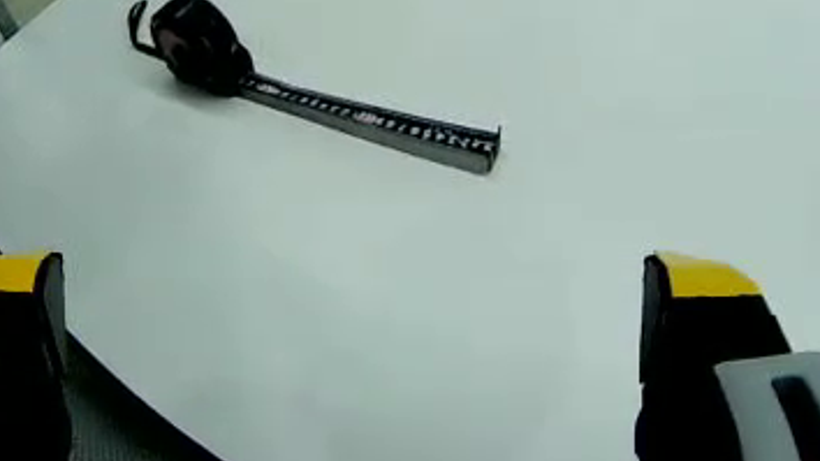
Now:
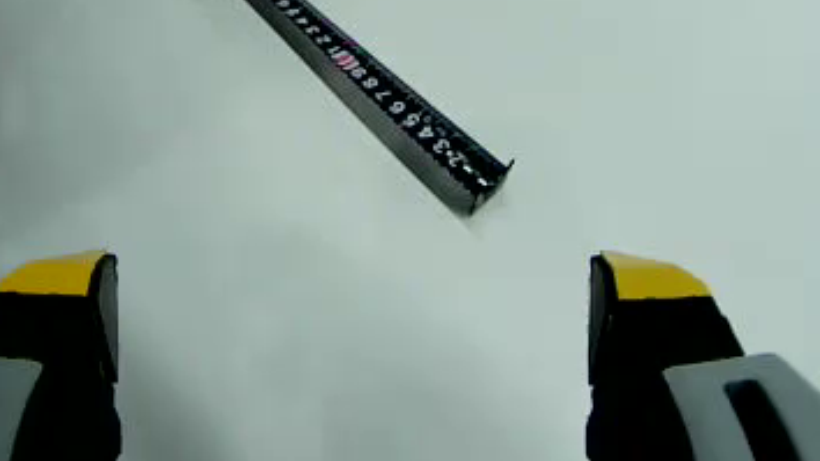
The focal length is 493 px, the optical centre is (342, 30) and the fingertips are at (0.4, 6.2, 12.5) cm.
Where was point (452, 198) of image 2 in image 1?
[472, 167]
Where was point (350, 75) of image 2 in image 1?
[375, 125]
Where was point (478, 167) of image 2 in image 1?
[482, 141]
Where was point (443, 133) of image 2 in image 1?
[450, 132]
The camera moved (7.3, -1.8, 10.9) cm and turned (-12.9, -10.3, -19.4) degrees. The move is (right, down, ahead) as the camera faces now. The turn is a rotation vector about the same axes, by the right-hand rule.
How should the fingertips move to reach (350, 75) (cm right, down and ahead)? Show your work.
Match in image 1: (375, 125)
Lens distortion: small
Without the rotation = (375, 125) rotated by (12.9, 10.3, 19.4) degrees = (448, 36)
Parallax in x = 448 - 350 = 98 px
Pixels from centre = 448 - 342 = 106 px
Depth = (focal length × move right - pixels from centre × move ahead) / parallax = (493 × 7.3 - 106 × 10.9) / 98 = (3598.9 - 1155.4) / 98 = 2443.5 / 98 = 24.9 cm
Right of the camera = (x - centre x) × depth / focal length = (350 - 342) × 24.9 / 493 = 0.4 cm
Down from the camera = (y - centre y) × depth / focal length = (75 - 30) × 24.9 / 493 = 2.3 cm
From the fingertips = (right, down, depth) - fingertips = (0.4, 2.3, 24.9) - (0.4, 6.2, 12.5) = (0.0, -3.9, 12.4) cm
Between the fingers? no
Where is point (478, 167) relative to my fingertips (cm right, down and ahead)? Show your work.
Match in image 1: (482, 141)
Lens distortion: small
Without the rotation = (482, 141) rotated by (12.9, 10.3, 19.4) degrees = (547, 89)
Parallax in y = 89 - 167 = -78 px
Pixels from centre = 89 - 30 = 59 px
Depth = (focal length × move down - pixels from centre × move ahead) / parallax = (493 × (-1.8) - 59 × 10.9) / (-78) = (-887.4 - 643.1) / (-78) = -1530.5 / (-78) = 19.6 cm
Right of the camera ≈ 5.7 cm
Down from the camera ≈ 5.8 cm
From the fingertips = (right, down, depth) - fingertips = (5.7, 5.8, 19.6) - (0.4, 6.2, 12.5) = (5.3, -0.4, 7.1) cm
Between the fingers? no
